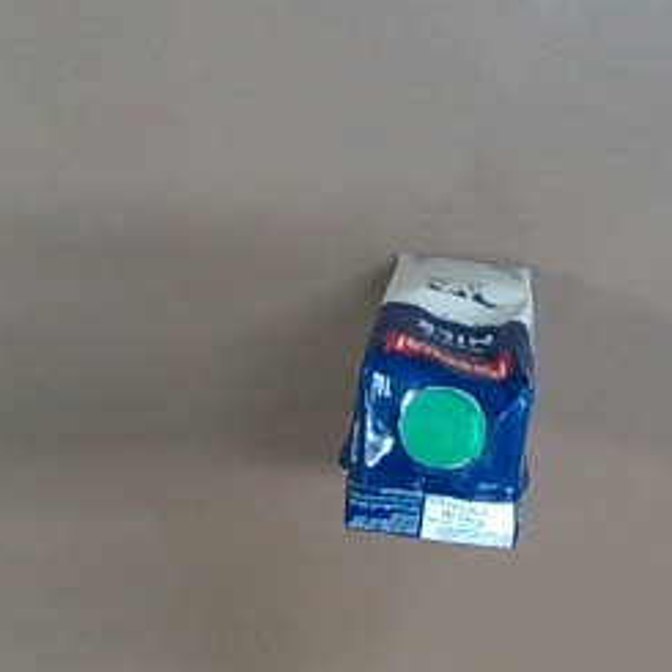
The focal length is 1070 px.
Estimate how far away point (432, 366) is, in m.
0.436
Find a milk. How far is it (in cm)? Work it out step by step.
Location: (440, 440)
Opposite edges: (357, 389), (531, 411)
Size in pixels = √((531 − 357)² + (411 − 389)²) = 175 px
Real size ≈ 7.1 cm
Distance from the camera = focal length × real size ÷ size in pixels = 1070 × 7.1 ÷ 175 = 43.4 cm
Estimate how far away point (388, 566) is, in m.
0.661
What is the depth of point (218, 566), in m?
0.664
